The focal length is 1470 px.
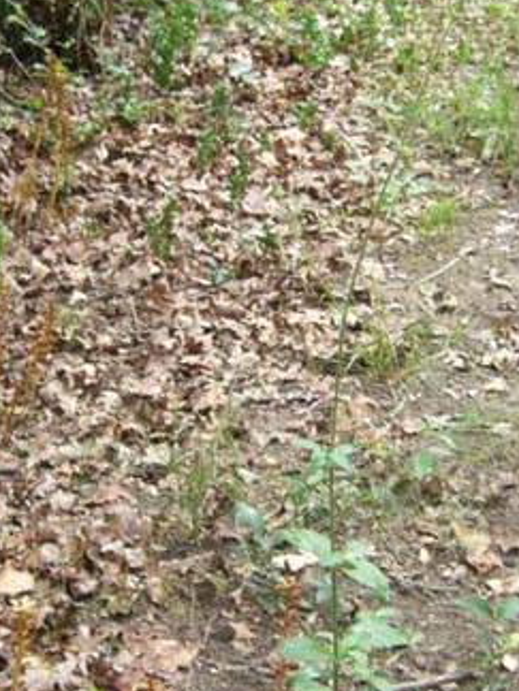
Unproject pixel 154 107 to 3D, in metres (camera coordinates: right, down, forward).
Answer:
(-0.49, -1.12, 6.91)

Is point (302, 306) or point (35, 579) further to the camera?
point (302, 306)

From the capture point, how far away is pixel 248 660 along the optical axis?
3.93 m

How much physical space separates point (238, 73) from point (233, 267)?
1.74 metres

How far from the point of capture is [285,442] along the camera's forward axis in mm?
4793

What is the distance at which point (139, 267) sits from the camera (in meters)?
5.78

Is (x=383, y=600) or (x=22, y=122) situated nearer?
(x=383, y=600)

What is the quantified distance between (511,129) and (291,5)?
5.99 feet

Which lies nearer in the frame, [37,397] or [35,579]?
[35,579]

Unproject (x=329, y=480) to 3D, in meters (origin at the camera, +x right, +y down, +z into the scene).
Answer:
(0.20, 0.38, 4.11)

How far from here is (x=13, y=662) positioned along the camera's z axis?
3586 mm

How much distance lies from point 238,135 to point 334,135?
17.9 inches

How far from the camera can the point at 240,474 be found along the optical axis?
181 inches

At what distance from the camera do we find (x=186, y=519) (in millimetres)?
4440

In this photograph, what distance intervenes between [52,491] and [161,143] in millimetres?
2568

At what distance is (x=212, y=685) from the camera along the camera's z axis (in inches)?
151

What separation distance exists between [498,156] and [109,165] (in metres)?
1.80

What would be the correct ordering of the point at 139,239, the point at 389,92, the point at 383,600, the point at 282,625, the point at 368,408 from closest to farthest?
the point at 282,625, the point at 383,600, the point at 368,408, the point at 139,239, the point at 389,92

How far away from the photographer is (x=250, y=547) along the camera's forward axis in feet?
14.3

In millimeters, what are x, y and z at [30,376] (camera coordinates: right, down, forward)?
(-739, 99, 4812)

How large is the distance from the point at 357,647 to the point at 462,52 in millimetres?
4945

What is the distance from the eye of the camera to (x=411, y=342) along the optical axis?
17.4 feet

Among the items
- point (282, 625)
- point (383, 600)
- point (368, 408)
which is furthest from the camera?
point (368, 408)
